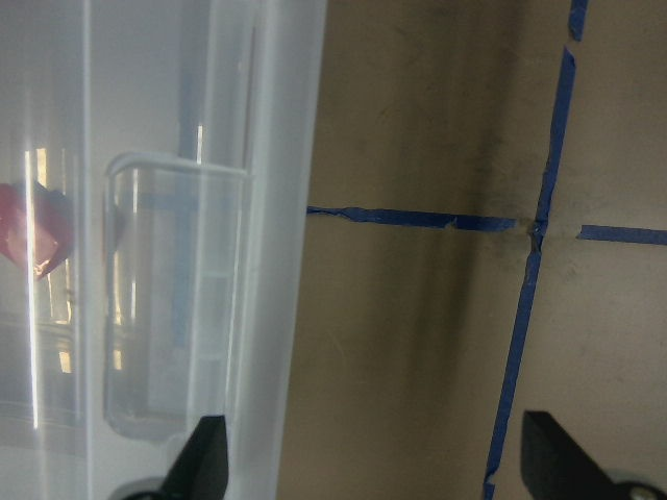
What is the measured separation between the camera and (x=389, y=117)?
0.304 metres

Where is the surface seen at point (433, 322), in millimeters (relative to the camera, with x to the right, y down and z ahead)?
(66, 53, 339)

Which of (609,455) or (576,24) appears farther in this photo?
(609,455)

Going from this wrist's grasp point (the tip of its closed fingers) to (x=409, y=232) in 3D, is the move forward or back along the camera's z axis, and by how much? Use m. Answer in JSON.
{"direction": "forward", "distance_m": 0.163}

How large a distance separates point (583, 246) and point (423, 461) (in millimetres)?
198

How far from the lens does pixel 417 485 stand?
1.221 ft

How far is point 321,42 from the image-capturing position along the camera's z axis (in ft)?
0.957

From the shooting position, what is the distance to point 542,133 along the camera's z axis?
1.017 ft

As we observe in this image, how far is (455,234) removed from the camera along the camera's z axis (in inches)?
12.77

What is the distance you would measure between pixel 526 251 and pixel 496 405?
0.119m

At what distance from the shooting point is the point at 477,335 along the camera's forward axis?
34.3cm

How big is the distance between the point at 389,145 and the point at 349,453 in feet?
0.752

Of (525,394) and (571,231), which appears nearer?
(571,231)

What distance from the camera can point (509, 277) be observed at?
33.3 centimetres

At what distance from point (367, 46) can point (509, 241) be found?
157 mm

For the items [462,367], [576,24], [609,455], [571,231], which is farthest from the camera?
[609,455]

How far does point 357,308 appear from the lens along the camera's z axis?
33.5cm

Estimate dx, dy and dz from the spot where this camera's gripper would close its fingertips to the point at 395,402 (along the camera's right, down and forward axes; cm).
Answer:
(3.0, 5.5, 19.4)

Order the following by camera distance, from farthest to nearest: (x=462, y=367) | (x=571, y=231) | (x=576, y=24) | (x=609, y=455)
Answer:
(x=609, y=455), (x=462, y=367), (x=571, y=231), (x=576, y=24)

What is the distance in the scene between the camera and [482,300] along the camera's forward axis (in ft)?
1.104

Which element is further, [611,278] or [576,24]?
[611,278]

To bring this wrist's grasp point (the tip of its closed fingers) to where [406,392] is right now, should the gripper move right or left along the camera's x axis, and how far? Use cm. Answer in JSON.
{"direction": "right", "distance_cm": 3.8}

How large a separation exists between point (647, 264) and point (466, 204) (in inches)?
5.42

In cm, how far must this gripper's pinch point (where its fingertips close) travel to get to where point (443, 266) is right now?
18.6

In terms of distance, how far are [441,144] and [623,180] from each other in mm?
126

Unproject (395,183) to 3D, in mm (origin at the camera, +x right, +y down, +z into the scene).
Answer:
(36, -41, 315)

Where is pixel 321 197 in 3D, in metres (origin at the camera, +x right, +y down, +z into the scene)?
(-0.012, -0.032, 0.315)
